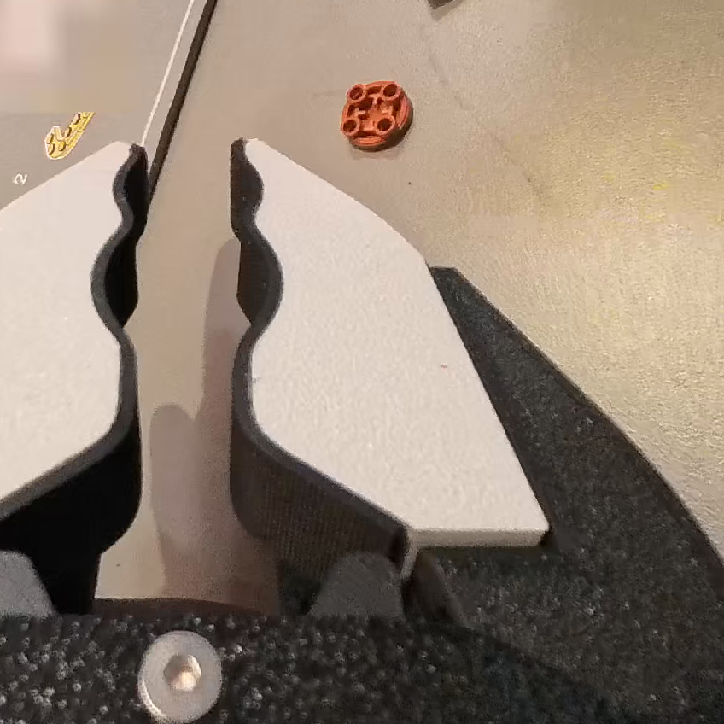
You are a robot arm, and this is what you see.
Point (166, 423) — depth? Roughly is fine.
0.16 meters
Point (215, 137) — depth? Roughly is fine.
0.17 meters
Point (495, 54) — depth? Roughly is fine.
0.15 meters
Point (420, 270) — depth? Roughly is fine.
0.10 meters
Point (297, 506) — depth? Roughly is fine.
0.07 meters
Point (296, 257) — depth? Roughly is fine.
0.10 meters
